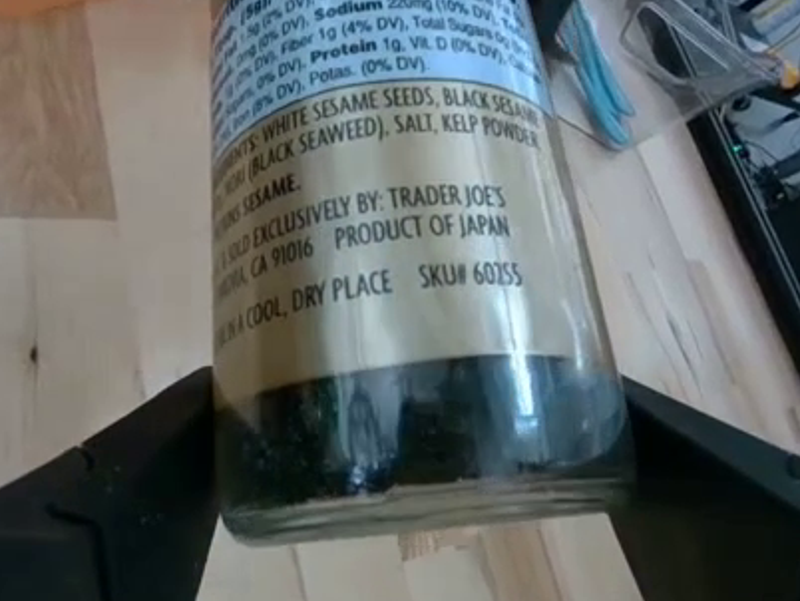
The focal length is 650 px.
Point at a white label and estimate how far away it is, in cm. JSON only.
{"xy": [379, 4], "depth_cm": 8.7}
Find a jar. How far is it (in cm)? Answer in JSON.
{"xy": [418, 395], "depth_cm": 7.1}
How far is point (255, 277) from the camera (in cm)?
8.3
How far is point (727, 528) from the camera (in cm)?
7.1
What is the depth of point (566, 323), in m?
0.078
